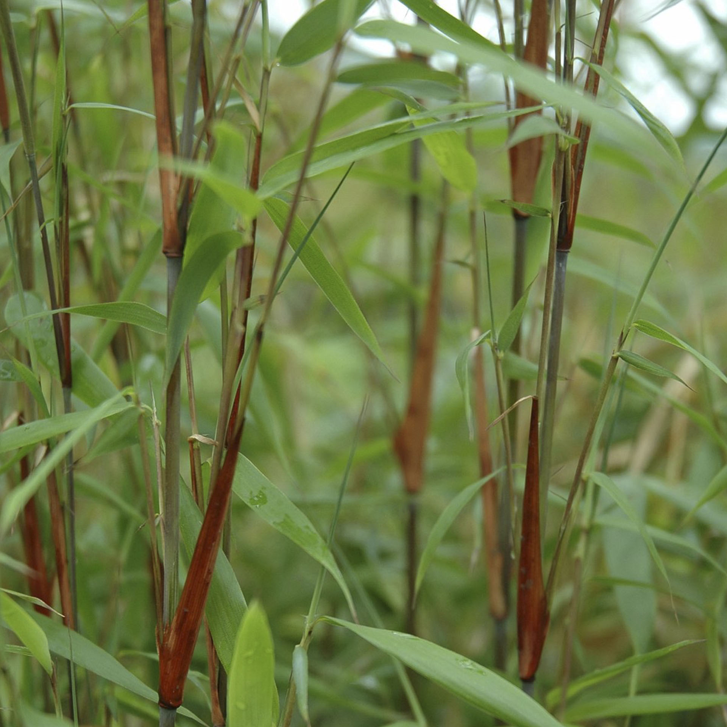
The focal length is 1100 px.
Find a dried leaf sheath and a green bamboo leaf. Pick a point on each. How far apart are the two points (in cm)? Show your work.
Dried leaf sheath: pixel (531, 565), depth ~ 50.3 cm
Green bamboo leaf: pixel (515, 72), depth ~ 36.8 cm
Offset in the image plane ~ 19.1 cm
Depth offset = 50.3 - 36.8 = 13.5 cm
Distance = sqrt(offset in the image plane**2 + depth offset**2) = sqrt(19.1**2 + 13.5**2) = 23.4 cm
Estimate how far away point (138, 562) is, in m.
0.703
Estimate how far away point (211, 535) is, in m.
0.442
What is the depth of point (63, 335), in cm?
51.5
